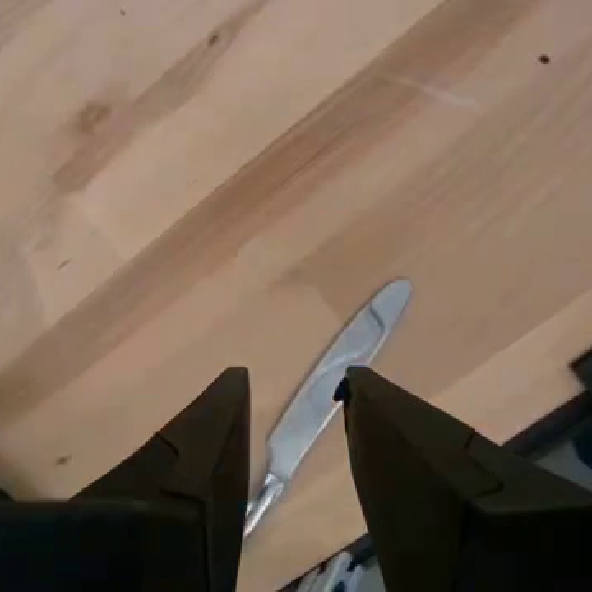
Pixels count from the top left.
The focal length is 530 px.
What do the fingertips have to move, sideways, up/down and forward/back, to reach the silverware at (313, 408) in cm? right by 2; down by 8; forward by 13
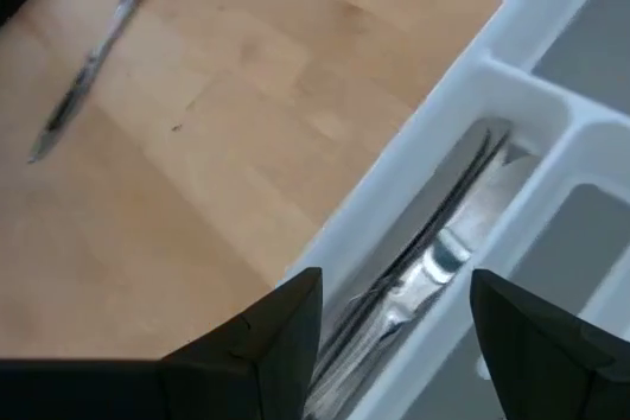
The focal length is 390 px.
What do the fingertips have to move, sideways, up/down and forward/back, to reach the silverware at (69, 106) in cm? left by 28; up by 3; forward by 27
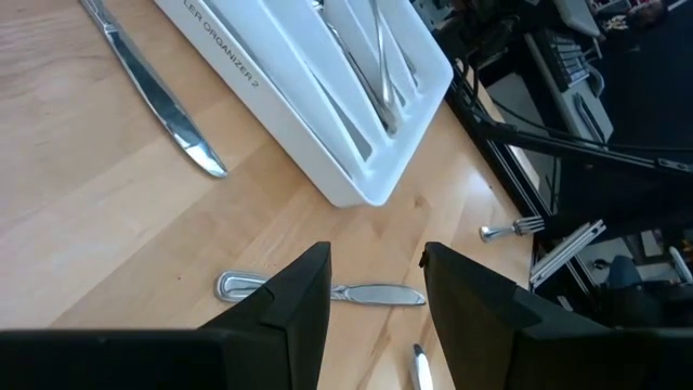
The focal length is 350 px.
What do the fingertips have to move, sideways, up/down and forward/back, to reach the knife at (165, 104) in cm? left by 14; up by 3; forward by 15
